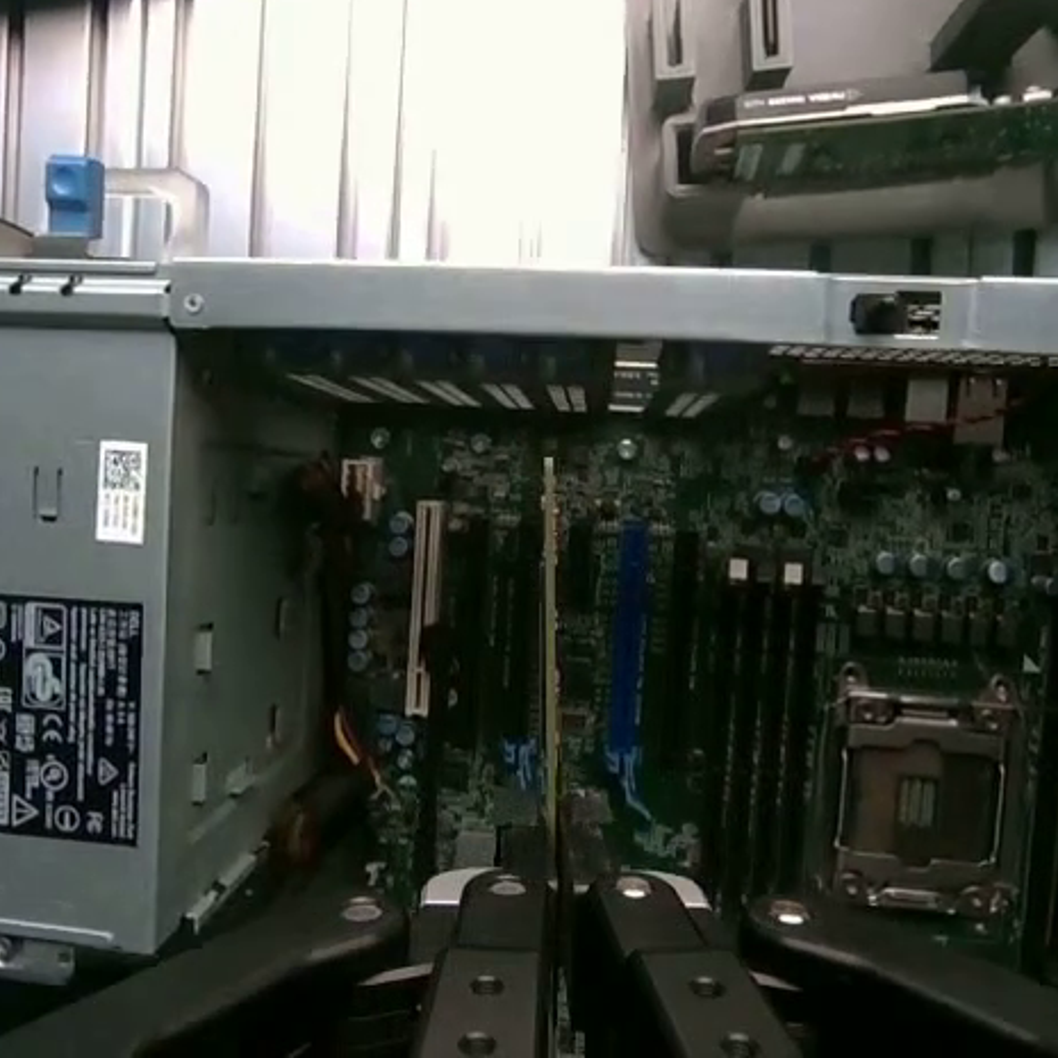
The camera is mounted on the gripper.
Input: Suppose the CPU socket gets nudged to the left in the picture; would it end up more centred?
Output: yes
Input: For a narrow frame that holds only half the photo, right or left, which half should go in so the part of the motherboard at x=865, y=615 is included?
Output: right
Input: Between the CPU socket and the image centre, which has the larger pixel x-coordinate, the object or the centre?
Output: the object
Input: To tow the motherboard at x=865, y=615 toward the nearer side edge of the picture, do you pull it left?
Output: no
